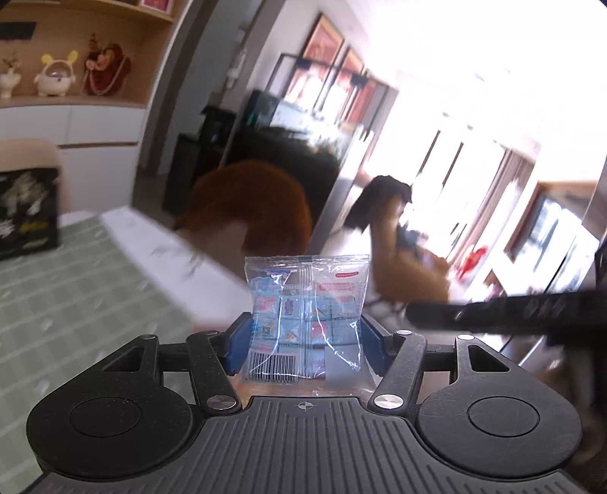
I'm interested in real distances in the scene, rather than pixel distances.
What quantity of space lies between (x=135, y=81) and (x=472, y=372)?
1.652m

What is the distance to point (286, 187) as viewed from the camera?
3.311ft

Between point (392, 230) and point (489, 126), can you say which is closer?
point (392, 230)

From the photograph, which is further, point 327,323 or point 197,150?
point 197,150

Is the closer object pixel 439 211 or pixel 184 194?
pixel 184 194

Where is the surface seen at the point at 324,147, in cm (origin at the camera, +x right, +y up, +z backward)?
(16.7, 79.2, -206.6)

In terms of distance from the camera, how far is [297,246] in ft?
3.284

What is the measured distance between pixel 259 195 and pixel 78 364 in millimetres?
849

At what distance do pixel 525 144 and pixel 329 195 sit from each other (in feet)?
11.443

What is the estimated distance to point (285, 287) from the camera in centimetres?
15.1

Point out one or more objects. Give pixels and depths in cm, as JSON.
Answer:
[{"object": "green-checked worktop", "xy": [76, 285], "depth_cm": 34.9}]

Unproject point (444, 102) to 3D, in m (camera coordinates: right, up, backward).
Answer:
(2.099, 2.201, -3.408)

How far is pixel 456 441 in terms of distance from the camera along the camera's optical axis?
4.3 cm

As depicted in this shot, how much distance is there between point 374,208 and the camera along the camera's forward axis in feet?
6.296

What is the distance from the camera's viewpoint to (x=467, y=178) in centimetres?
369.2

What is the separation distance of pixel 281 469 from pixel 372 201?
1978 millimetres

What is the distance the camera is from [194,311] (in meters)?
0.432

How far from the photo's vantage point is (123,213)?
558 millimetres
